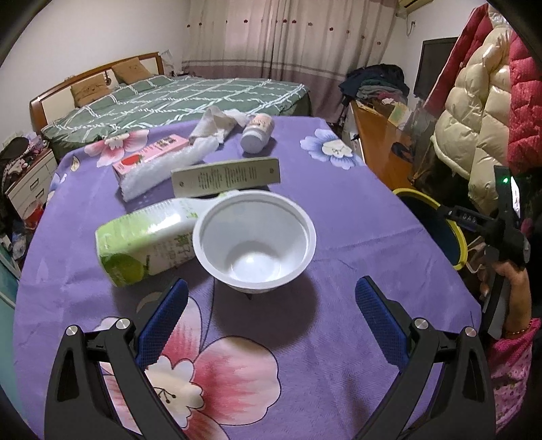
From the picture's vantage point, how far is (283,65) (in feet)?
7.494

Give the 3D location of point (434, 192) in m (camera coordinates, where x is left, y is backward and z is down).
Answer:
(-0.590, -0.562, -0.111)

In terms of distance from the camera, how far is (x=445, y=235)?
38.6 centimetres

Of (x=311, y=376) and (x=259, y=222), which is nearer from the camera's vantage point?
(x=311, y=376)

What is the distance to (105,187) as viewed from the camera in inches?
10.30

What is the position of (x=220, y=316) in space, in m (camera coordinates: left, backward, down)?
(0.041, -0.161, 0.079)

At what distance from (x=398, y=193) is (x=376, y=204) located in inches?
7.32

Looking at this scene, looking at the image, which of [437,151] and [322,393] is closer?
[322,393]

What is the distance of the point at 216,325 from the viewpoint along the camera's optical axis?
0.155 meters

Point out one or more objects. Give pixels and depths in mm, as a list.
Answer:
- white bowl [254, 237]: 215 mm
- small jar [257, 132]: 328 mm
- green bottle [146, 237]: 145 mm
- long box [225, 178]: 212 mm
- purple flowered tablecloth [356, 216]: 262 mm

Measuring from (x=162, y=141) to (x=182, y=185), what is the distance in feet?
0.509

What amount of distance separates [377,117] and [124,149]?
1.769 meters

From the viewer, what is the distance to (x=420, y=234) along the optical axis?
246mm

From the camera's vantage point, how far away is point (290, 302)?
0.581 feet

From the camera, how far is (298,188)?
11.50 inches

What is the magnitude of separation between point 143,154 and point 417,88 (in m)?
1.902

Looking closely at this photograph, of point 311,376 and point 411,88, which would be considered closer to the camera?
point 311,376

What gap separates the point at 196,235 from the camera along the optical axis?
0.153 meters
